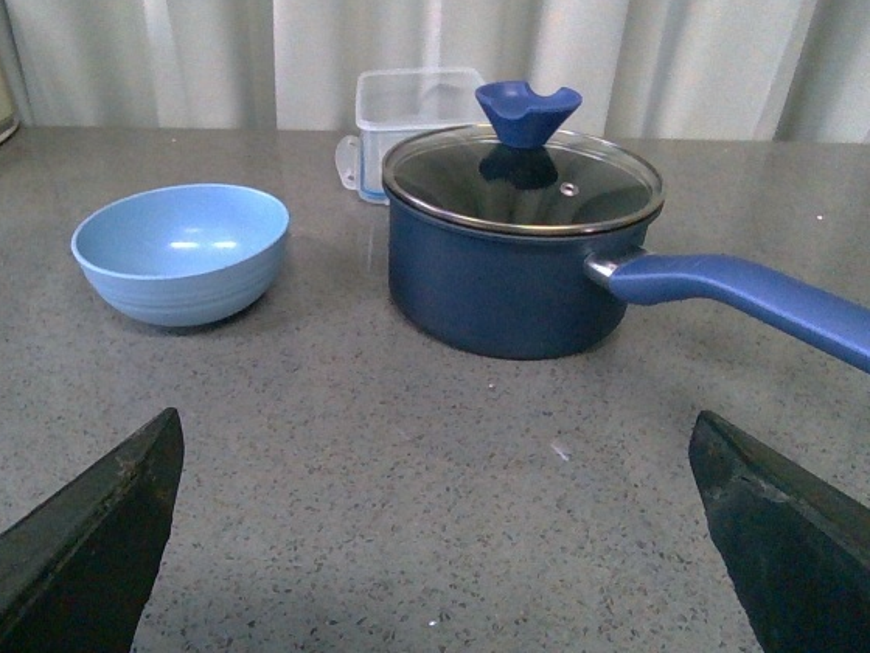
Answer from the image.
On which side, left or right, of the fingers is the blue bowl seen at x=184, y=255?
Left

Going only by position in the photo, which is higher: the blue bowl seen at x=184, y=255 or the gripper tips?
The blue bowl seen at x=184, y=255

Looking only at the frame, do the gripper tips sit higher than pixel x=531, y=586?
Yes

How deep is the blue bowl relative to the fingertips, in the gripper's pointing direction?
Roughly 0.324 metres

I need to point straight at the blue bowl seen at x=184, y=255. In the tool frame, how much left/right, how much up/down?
0.147 metres left and 0.135 metres down

